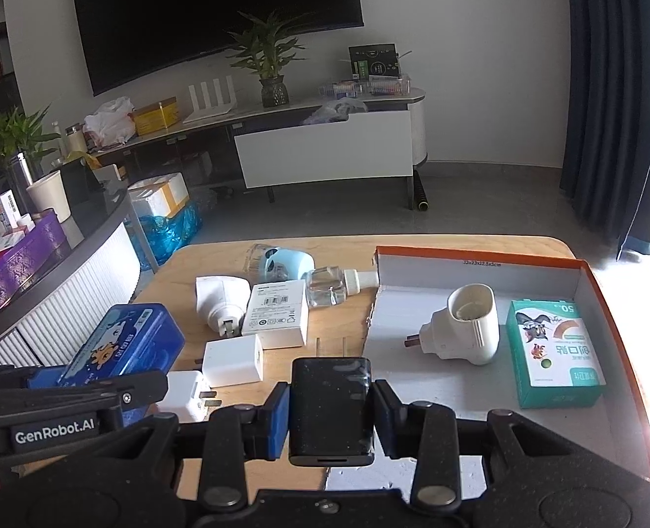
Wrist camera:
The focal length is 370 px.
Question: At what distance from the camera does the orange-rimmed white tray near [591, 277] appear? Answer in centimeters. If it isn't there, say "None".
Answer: 28.4

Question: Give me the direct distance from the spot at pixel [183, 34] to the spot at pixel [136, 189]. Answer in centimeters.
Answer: 72.5

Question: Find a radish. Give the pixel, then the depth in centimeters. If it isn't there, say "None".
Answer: None

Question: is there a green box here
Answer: yes

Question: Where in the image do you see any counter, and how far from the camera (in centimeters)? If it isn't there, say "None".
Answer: [32, 291], 42.1 cm

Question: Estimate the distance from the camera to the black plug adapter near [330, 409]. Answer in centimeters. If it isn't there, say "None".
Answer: 11.6

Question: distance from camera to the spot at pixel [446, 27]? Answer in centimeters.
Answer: 119.5

